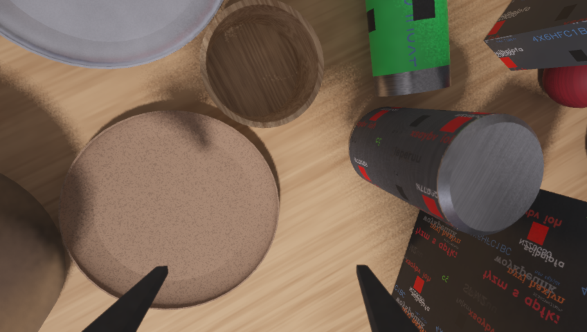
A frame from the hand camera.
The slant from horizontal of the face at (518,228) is 90 degrees.
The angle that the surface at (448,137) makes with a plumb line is 0 degrees.
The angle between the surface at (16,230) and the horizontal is 89 degrees.
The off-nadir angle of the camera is 18 degrees.
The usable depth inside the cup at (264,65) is 5 cm.
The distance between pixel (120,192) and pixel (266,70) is 14 cm.
